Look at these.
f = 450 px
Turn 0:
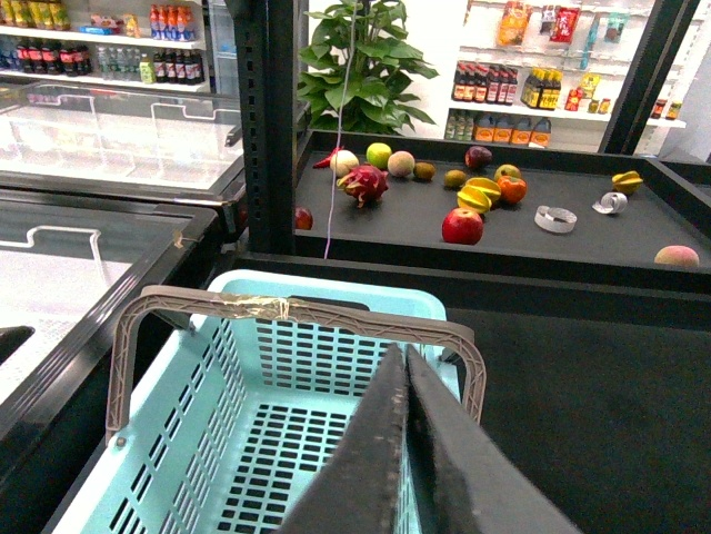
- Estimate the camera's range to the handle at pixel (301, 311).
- 338 mm
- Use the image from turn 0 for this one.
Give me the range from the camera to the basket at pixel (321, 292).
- 584 mm
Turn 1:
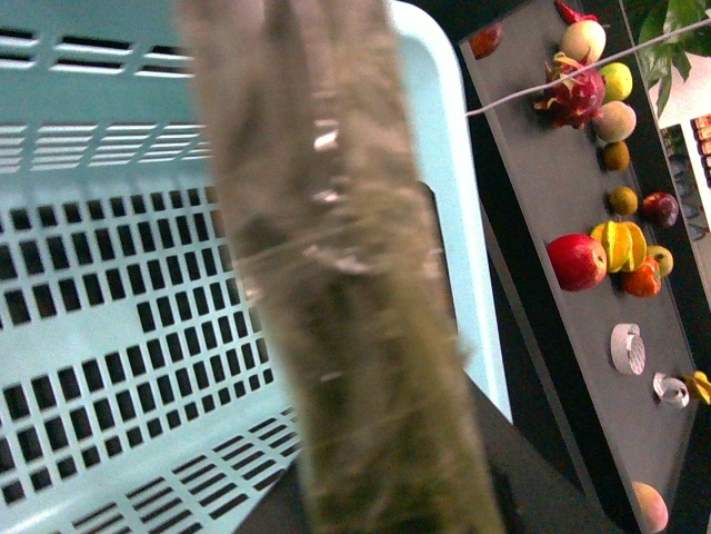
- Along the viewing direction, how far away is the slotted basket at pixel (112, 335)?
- 292 mm
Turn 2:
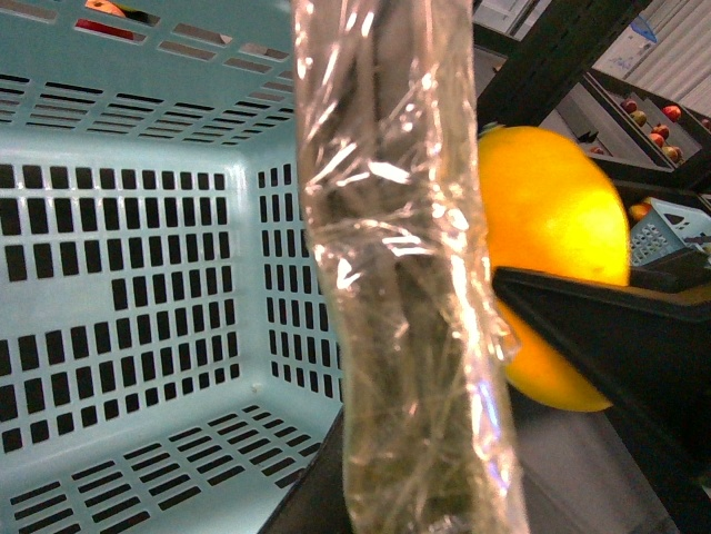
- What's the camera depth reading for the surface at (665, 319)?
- 122 mm
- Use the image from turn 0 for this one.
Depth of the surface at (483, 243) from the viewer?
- 1117 mm
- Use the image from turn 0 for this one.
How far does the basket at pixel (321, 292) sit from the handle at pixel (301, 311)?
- 246 mm
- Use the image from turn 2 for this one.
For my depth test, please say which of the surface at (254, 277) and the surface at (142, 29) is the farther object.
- the surface at (254, 277)
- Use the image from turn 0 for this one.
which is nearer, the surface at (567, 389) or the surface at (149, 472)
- the surface at (149, 472)
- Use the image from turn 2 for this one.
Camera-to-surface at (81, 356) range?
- 291 mm
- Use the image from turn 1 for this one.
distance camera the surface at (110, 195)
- 291 mm
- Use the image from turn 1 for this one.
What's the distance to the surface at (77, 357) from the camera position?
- 278 mm
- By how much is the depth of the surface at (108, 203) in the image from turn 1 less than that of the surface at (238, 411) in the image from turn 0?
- 288 mm
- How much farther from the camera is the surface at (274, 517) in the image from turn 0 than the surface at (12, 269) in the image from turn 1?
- 220 mm
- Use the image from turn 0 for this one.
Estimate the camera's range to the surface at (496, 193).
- 1289 mm
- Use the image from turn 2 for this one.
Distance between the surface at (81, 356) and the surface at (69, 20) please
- 216 mm
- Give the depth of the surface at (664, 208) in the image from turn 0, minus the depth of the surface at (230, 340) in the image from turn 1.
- 1023 mm
